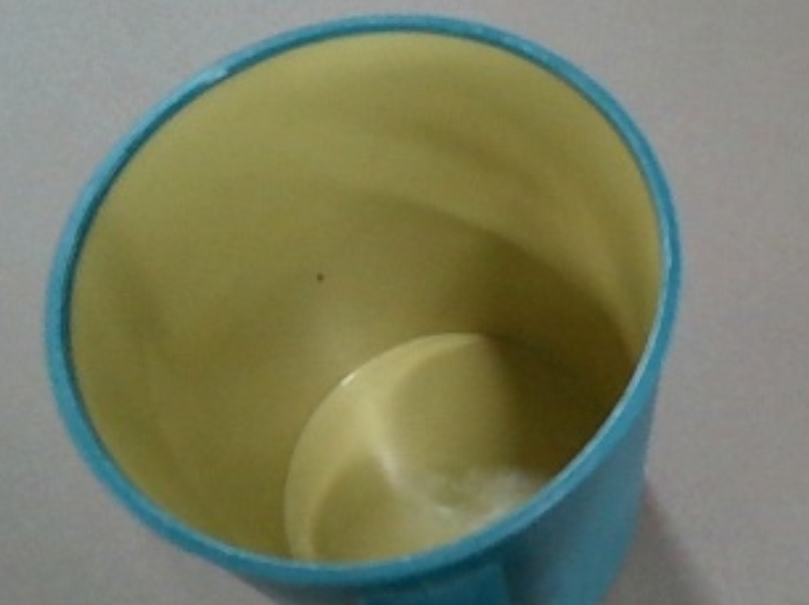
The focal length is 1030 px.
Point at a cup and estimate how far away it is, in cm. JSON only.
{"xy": [360, 297], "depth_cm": 19.9}
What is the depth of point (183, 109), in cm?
14.6
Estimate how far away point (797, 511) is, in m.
0.21
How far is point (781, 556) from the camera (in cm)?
20.9
